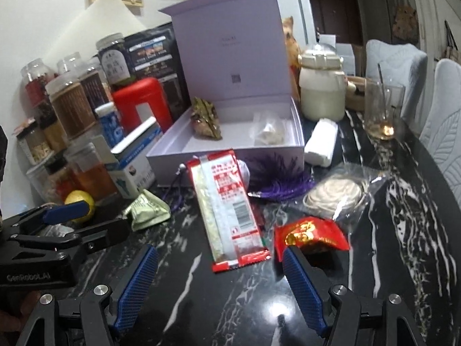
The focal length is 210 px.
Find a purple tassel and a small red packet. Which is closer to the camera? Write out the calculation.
Purple tassel: at (274, 180), depth ~ 26.1 cm
Small red packet: at (312, 233), depth ~ 16.6 cm
Depths: 16.6 < 26.1
Closer: small red packet
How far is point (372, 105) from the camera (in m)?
0.28
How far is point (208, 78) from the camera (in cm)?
39.9
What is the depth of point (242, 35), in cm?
32.5
